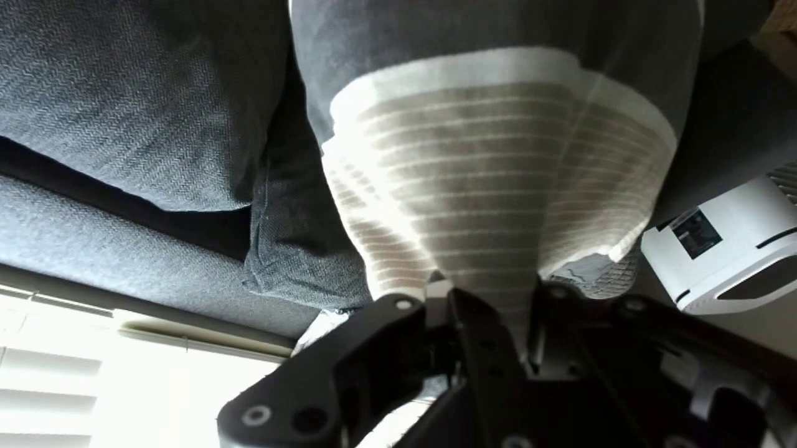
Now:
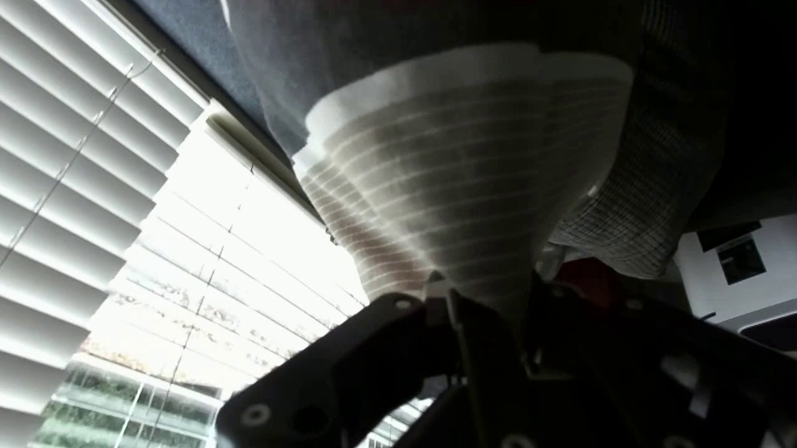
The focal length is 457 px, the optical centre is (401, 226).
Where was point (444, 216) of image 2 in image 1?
moved
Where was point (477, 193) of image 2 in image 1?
moved
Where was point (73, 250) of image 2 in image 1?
out of view
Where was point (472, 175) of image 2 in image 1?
moved
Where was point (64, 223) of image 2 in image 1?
out of view
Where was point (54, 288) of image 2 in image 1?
out of view
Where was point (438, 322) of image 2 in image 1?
on the gripper
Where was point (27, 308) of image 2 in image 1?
out of view
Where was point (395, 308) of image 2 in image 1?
on the gripper
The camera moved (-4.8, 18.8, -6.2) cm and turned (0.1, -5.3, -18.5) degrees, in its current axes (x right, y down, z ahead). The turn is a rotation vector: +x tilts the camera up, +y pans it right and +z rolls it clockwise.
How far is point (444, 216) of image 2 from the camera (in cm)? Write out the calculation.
Match in image 1: it moved, so can't triangulate
Estimated depth ≈ 11.7 cm
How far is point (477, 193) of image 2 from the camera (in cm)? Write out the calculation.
Match in image 1: it moved, so can't triangulate
Estimated depth ≈ 11.5 cm
